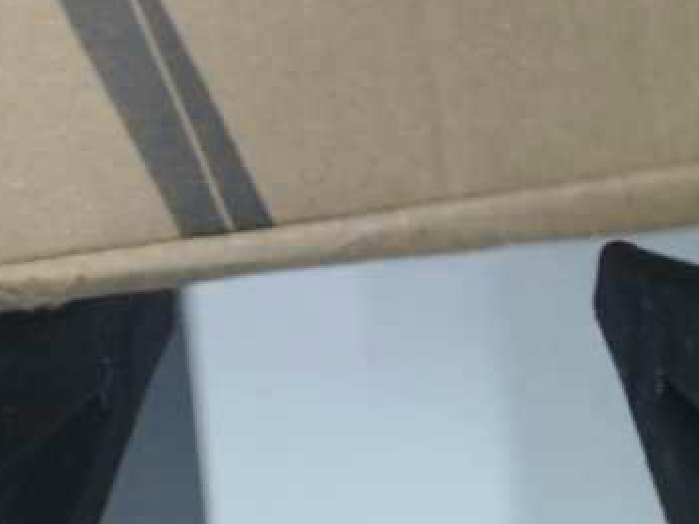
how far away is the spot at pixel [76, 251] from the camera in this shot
101 mm
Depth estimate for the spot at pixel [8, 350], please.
109 mm
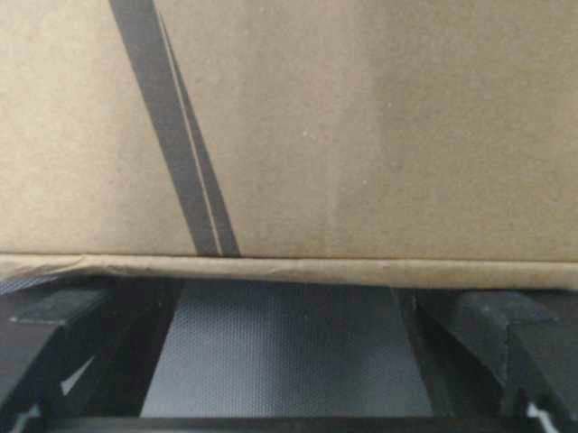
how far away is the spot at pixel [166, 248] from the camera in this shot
101 mm
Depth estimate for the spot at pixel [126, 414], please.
116 mm
